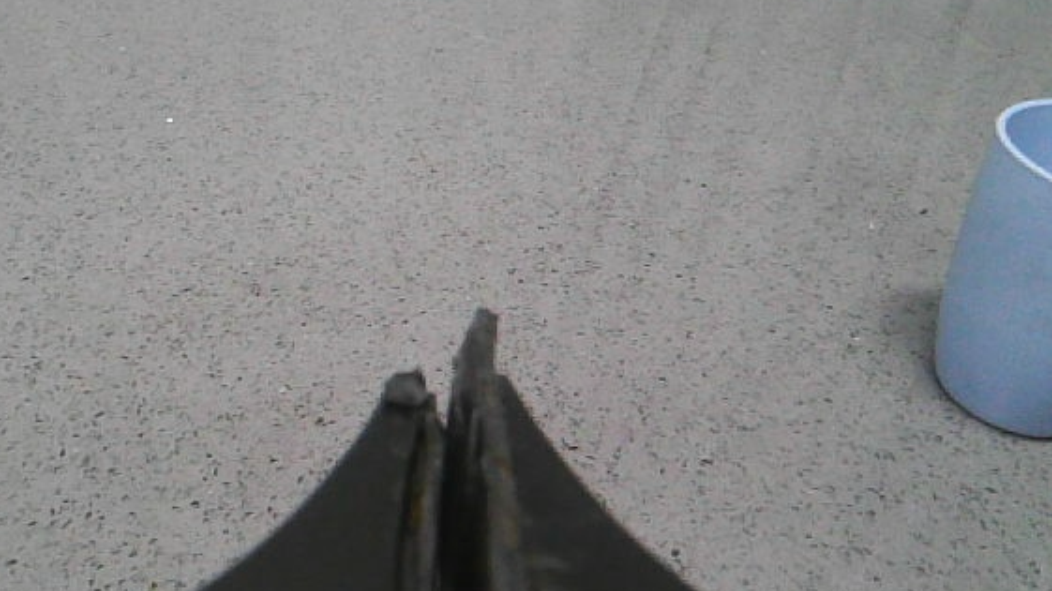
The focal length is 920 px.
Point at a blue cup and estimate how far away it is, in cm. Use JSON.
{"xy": [996, 327], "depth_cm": 32.2}
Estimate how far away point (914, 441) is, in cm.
33.6
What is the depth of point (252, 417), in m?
0.333
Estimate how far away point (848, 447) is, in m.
0.332
